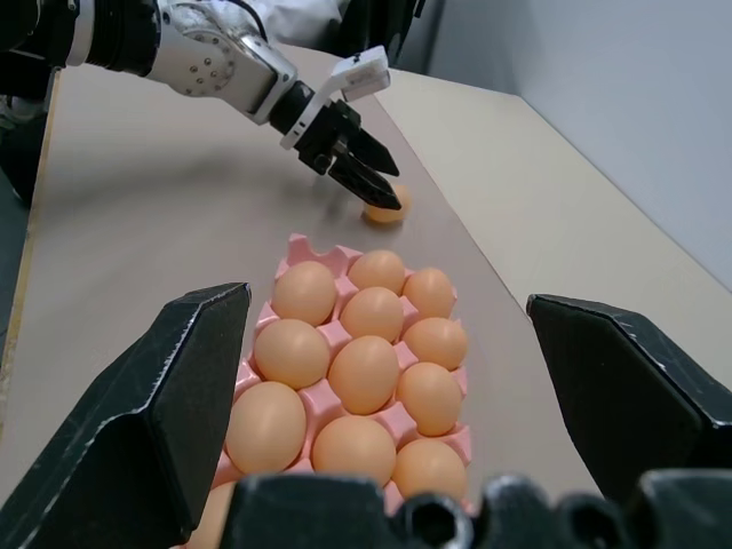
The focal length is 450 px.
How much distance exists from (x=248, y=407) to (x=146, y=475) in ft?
0.539

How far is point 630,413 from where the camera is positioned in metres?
0.068

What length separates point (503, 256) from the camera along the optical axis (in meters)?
0.464

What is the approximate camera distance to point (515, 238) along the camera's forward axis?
19.57 inches

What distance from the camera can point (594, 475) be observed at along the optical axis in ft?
0.256

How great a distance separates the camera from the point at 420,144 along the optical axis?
1.969 feet

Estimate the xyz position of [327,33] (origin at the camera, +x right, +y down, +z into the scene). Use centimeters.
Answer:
(-6.3, -47.2, 88.6)

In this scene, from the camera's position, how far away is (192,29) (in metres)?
0.317

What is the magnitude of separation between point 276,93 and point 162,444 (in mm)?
357

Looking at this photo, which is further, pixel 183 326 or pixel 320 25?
pixel 320 25

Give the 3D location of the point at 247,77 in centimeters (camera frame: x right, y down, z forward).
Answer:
(-8.9, -15.6, 35.8)

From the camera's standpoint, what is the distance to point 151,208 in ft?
1.163

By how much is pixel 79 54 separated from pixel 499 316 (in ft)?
1.205

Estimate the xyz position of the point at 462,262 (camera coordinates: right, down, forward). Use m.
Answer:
(0.099, -0.010, 0.436)

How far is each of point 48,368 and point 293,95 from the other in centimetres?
26.5

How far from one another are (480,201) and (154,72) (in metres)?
0.366

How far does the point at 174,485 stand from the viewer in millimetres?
63

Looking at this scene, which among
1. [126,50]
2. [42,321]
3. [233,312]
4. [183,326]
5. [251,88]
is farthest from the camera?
[251,88]

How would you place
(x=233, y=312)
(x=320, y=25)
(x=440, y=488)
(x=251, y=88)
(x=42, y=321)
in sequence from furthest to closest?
1. (x=320, y=25)
2. (x=251, y=88)
3. (x=42, y=321)
4. (x=440, y=488)
5. (x=233, y=312)

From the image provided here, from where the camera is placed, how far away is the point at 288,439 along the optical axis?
0.702 ft

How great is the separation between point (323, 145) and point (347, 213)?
7.3 centimetres

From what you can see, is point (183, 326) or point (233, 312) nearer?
point (183, 326)

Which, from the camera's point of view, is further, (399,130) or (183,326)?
(399,130)
